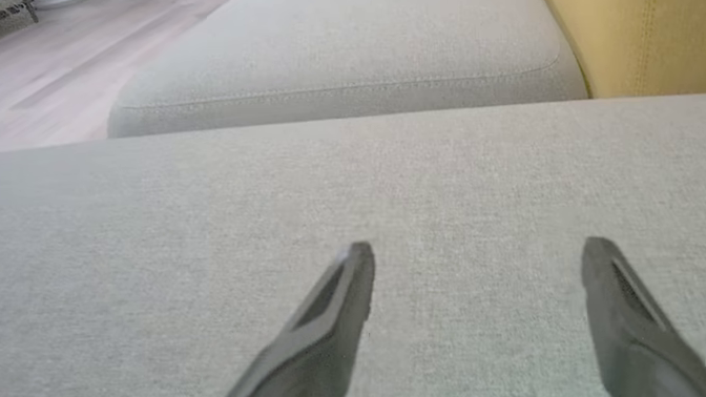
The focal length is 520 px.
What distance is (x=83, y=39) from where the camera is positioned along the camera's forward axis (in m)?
2.494

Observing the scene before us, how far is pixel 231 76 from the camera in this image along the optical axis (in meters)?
0.619

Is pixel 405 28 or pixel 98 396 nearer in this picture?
pixel 98 396

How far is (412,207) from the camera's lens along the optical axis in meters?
0.263

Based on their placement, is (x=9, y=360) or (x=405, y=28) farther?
(x=405, y=28)

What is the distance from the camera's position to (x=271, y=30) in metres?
0.683

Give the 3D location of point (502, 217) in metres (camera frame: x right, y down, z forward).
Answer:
(0.071, 0.009, 0.240)

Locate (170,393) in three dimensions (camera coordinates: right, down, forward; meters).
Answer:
(-0.064, 0.070, 0.201)

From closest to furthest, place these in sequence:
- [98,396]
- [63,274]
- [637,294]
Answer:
1. [637,294]
2. [98,396]
3. [63,274]

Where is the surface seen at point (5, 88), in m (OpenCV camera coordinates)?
(-1.172, -0.375, 2.055)

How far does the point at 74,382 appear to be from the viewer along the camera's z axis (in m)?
0.217

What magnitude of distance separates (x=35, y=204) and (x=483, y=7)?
515mm

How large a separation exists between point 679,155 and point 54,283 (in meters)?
0.326

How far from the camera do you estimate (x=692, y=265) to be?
19.0 cm

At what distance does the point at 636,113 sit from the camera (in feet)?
1.069

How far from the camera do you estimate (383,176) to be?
0.975 ft

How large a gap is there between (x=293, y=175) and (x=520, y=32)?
15.45 inches

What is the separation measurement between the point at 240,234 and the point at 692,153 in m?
0.248

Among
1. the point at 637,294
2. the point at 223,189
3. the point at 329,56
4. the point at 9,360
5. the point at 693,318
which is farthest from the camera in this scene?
the point at 329,56

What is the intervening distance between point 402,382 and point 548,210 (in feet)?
0.374

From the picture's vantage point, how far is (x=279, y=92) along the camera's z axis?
590 mm

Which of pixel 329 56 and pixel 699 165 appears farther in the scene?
pixel 329 56

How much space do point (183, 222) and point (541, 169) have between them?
0.634 ft
